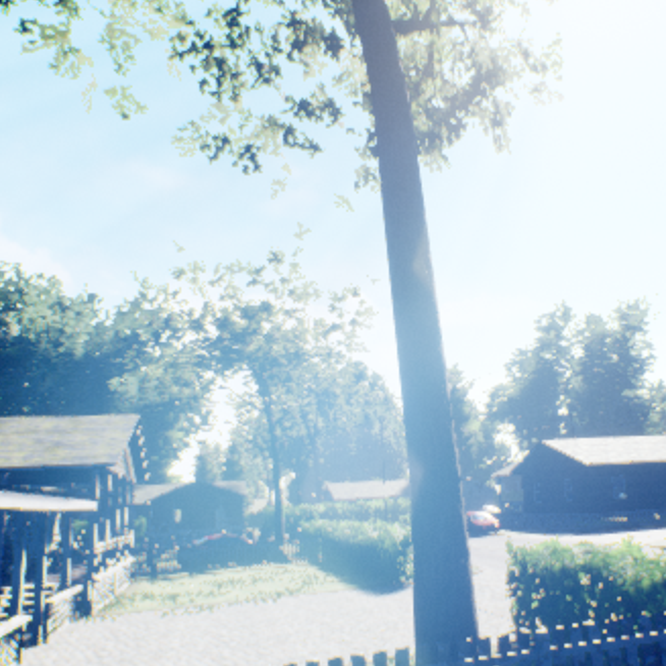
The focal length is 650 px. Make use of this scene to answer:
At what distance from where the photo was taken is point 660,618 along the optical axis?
7.25 m

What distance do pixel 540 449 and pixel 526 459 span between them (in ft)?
7.66

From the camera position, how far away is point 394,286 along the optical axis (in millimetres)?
8286

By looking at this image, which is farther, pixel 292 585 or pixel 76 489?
pixel 76 489

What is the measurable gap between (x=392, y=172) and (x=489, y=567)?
67.7 feet

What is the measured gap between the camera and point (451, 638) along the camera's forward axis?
705 cm

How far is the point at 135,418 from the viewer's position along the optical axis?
2620cm

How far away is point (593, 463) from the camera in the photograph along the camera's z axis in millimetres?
42519

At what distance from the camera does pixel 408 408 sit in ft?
26.0

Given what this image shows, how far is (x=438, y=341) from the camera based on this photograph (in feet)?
26.4

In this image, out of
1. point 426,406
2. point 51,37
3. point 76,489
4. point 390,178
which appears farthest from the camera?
point 76,489

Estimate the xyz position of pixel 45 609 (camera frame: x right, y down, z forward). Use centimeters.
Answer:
(-681, 679, 1668)

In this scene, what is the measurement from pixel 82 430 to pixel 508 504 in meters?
43.3

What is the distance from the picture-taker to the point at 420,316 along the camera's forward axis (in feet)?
26.4

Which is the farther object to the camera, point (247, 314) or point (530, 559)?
point (247, 314)

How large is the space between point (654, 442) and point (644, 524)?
25.2ft

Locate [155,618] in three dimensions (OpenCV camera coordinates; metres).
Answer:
(-4.86, 8.14, 19.03)

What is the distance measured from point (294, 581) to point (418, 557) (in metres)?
19.5

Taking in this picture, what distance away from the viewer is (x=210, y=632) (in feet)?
52.5

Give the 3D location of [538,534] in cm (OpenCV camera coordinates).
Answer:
(1341, 1308, 4011)

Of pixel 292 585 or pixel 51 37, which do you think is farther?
pixel 292 585

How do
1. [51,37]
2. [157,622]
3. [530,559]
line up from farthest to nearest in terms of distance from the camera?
1. [157,622]
2. [51,37]
3. [530,559]

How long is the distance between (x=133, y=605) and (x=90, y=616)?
7.72 feet
